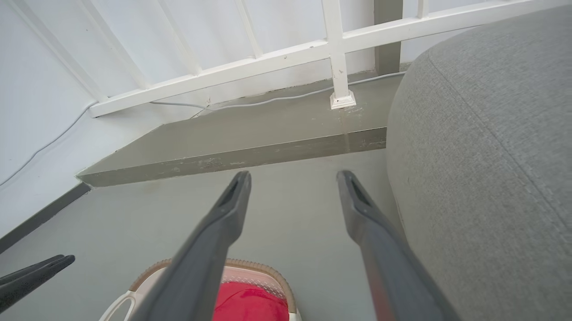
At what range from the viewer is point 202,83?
63.7 centimetres

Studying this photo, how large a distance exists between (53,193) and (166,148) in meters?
0.492

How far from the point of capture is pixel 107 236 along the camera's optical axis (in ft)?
2.125

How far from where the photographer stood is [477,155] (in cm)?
16.1

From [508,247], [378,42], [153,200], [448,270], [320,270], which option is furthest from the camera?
[153,200]

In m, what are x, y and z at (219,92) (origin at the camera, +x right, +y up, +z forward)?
(-0.280, 0.284, 0.924)

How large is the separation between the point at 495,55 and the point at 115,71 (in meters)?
0.987

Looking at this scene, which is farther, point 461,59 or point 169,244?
point 169,244

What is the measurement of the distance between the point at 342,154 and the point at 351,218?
0.538 m

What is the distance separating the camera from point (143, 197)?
0.729 m

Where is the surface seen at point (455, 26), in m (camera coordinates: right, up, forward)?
(0.385, 0.306, 0.480)

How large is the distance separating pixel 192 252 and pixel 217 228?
0.037 feet

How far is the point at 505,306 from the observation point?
123 millimetres

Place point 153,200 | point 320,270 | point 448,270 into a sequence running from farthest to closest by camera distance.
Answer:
point 153,200 > point 320,270 > point 448,270

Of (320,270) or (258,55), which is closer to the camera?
(320,270)

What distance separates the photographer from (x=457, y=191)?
0.561ft

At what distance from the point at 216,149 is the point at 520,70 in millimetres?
646

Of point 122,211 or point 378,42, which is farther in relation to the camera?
point 122,211

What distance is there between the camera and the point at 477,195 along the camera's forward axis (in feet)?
0.505

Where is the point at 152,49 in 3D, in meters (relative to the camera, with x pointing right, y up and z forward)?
(-0.511, 0.423, 0.819)

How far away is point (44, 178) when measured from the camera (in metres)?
0.753

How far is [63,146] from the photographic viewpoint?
2.452ft

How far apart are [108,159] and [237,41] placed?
0.671 metres
